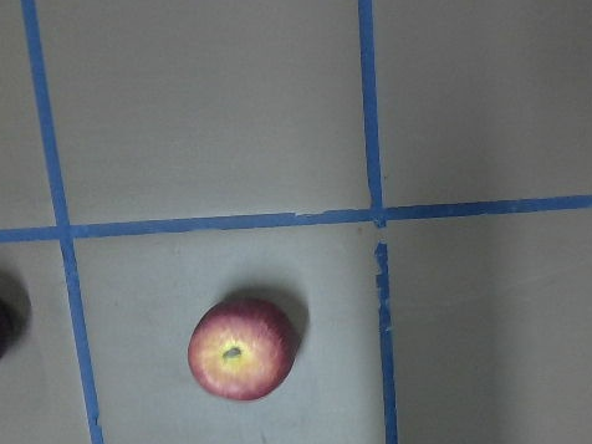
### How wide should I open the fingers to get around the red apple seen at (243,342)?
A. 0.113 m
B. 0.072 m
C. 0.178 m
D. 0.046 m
B. 0.072 m

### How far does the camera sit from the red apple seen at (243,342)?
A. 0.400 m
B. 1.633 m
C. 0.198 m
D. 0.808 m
A. 0.400 m

